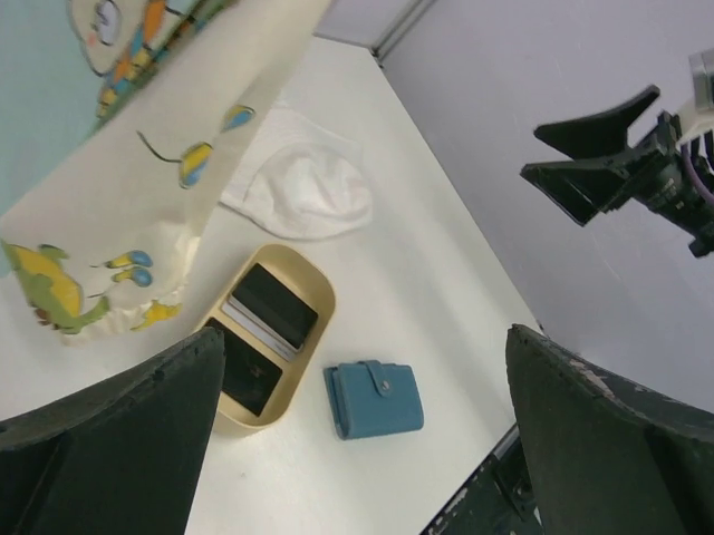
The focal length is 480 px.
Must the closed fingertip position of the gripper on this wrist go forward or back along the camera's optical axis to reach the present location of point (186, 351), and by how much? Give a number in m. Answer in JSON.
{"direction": "back", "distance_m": 0.031}

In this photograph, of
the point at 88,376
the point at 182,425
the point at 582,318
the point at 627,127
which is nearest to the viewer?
the point at 182,425

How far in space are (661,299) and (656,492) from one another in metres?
0.854

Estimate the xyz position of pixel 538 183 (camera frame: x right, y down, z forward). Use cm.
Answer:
(17.7, -8.2, 46.5)

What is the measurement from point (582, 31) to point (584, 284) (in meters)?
0.428

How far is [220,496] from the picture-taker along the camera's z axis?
379mm

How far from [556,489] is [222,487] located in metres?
0.339

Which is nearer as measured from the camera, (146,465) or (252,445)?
(146,465)

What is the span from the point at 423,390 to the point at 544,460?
48.0cm

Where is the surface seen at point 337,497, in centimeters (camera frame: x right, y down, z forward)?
(-1.8, 21.2, 44.1)

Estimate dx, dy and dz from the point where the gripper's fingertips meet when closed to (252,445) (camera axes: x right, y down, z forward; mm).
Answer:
(-91, 134, 266)

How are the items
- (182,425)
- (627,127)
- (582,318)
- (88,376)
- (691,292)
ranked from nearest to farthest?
(182,425), (88,376), (627,127), (691,292), (582,318)

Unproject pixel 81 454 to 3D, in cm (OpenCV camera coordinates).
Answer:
(-4.2, 2.9, 7.5)

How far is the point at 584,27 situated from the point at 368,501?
0.776 meters

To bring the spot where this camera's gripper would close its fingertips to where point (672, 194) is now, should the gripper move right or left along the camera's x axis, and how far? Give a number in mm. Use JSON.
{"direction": "right", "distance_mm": 295}

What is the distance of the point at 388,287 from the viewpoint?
2.071ft

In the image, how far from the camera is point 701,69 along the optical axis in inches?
15.54

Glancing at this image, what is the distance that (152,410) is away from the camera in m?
0.098

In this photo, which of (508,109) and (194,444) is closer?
(194,444)

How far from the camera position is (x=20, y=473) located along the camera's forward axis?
0.062 meters

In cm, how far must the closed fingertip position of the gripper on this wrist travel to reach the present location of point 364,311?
43.3

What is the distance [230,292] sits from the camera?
18.31 inches

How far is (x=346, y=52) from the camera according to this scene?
2.857 feet

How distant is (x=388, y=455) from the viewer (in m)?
0.501

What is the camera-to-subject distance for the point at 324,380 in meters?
0.494

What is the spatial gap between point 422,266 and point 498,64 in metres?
0.439
